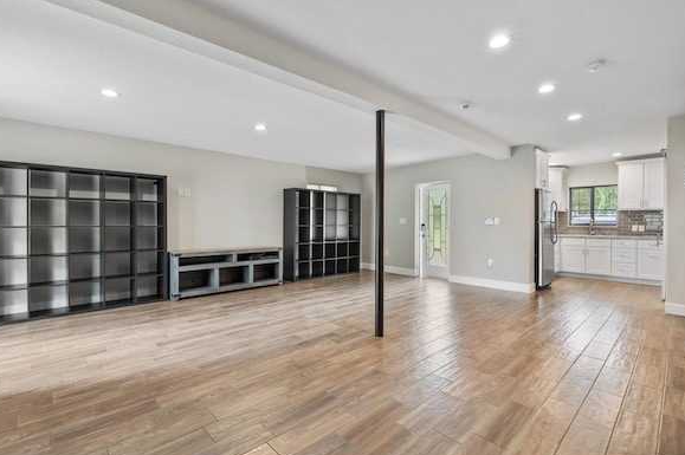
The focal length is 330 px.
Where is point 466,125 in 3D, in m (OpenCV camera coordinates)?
(1.67, -1.37, 4.41)

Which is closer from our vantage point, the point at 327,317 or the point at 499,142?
the point at 327,317

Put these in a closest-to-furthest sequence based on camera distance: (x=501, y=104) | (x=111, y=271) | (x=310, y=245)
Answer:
1. (x=501, y=104)
2. (x=111, y=271)
3. (x=310, y=245)

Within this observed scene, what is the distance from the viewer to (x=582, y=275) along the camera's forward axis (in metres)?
6.82

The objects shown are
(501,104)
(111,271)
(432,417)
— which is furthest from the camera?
(111,271)

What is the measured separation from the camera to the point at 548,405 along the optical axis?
201cm

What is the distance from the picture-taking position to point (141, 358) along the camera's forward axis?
108 inches

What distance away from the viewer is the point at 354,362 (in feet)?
8.72

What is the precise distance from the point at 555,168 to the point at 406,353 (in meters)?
6.59

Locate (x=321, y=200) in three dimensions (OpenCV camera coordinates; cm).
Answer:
(-48, -60, 726)

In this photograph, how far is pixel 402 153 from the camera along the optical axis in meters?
6.02

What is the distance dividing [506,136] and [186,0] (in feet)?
14.9

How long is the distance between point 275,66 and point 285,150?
352 cm

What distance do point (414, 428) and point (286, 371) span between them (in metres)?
1.09

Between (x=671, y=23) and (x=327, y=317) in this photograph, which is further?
(x=327, y=317)

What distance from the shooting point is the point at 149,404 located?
205cm

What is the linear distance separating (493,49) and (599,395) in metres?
2.54

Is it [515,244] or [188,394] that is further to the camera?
[515,244]

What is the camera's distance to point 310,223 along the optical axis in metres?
6.92

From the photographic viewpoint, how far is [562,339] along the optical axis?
10.4ft

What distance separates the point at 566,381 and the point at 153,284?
5352 mm

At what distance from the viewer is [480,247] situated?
6.05 m

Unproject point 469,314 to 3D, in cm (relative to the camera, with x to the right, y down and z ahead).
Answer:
(158, 109, 405)
